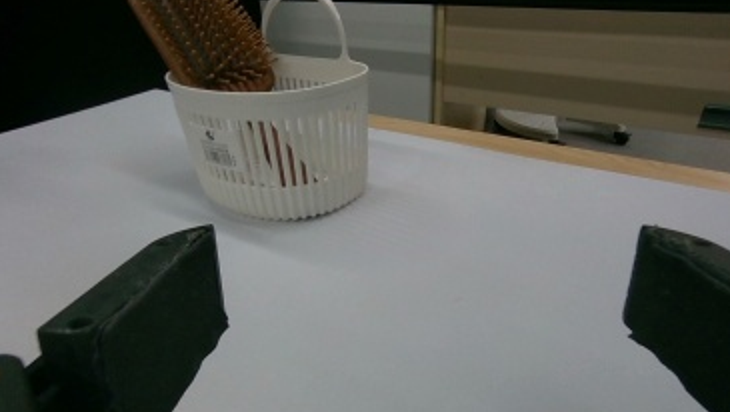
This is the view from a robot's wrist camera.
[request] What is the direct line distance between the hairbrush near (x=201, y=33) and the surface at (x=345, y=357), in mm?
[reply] 274
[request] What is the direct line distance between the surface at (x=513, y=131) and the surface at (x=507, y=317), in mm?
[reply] 1913
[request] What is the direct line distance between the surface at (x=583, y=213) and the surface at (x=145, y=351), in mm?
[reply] 333
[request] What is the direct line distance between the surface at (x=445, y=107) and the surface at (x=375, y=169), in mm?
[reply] 1286
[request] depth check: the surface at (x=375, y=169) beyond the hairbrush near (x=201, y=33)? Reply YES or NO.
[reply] YES.
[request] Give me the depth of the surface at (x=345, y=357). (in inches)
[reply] 8.7
